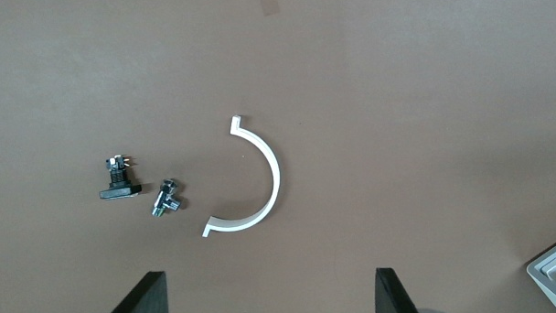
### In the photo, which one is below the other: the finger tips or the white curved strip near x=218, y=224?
the finger tips

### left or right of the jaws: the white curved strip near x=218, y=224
left

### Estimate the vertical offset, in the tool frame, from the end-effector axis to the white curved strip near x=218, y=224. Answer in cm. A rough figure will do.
down 9 cm

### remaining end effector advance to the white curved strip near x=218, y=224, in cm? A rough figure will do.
37 cm

